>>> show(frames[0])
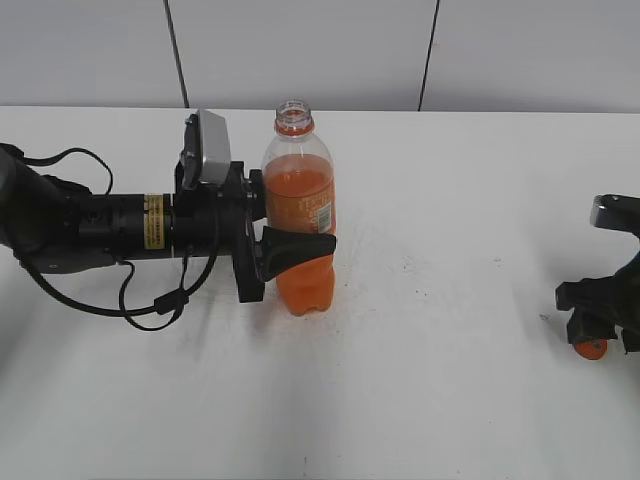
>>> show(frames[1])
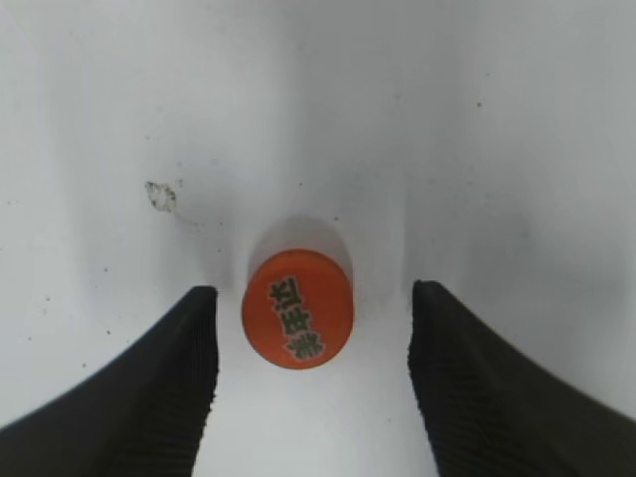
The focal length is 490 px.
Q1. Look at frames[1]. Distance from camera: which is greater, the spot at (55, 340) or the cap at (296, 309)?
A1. the spot at (55, 340)

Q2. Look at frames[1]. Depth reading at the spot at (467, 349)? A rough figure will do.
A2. about 9 centimeters

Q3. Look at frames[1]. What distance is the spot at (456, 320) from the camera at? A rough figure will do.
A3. about 10 centimeters

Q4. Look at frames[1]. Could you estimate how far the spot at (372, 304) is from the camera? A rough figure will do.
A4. about 13 centimeters

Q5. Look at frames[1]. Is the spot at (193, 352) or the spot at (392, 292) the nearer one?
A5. the spot at (193, 352)

